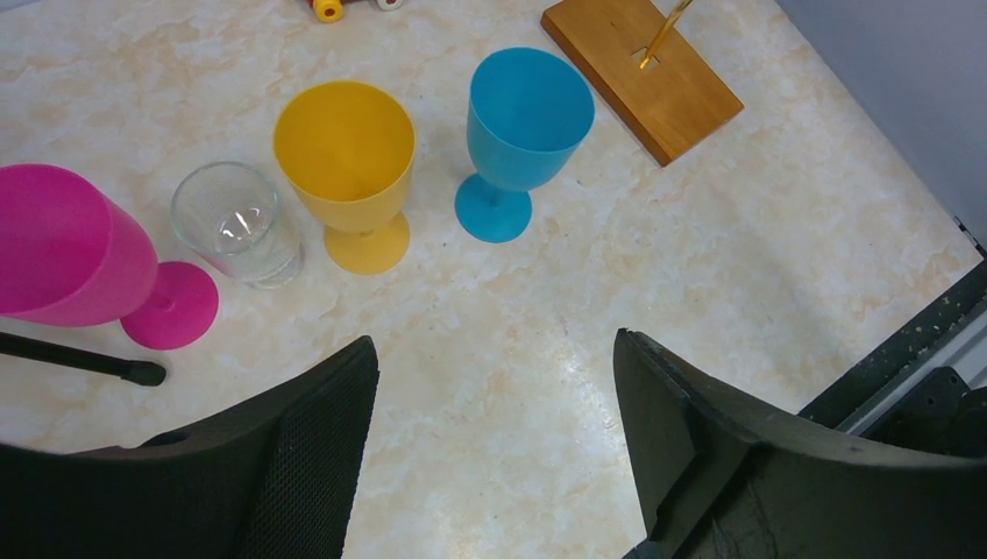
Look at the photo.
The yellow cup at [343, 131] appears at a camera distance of 34.2 centimeters.
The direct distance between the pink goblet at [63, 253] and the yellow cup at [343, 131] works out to 18.6 centimeters.
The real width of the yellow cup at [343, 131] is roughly 7.9 centimeters.
